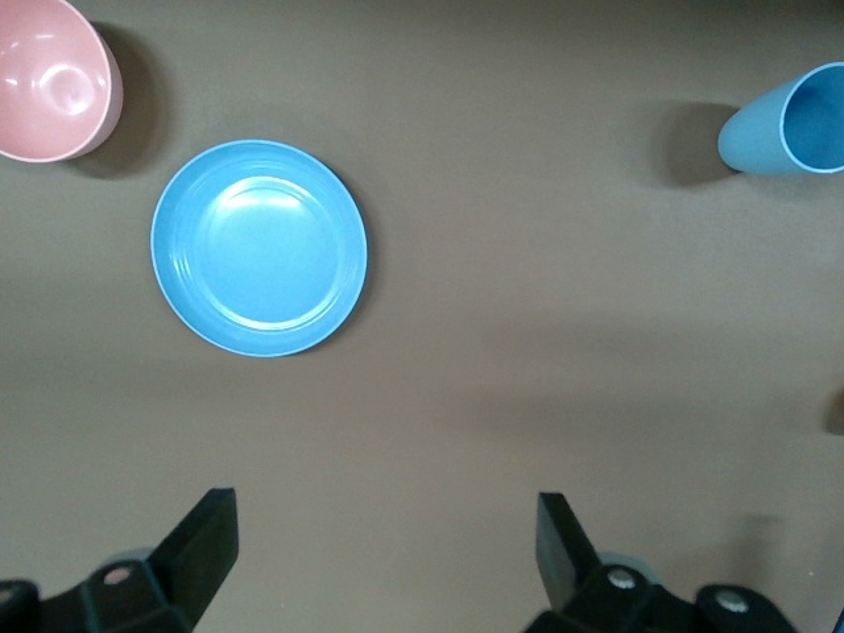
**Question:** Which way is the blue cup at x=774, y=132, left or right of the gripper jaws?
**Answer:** Right.

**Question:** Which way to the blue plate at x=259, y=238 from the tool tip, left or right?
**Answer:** Left.

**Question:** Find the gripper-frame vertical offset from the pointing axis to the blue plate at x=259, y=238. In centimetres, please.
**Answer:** Up: 9.8cm.

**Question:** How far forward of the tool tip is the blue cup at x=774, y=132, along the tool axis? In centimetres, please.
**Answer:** 24.1cm.

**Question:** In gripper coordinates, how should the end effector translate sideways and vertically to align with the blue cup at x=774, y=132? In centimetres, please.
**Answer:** Right: 28.0cm and up: 17.5cm.

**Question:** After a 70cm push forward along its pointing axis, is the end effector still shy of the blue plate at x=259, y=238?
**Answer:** No.

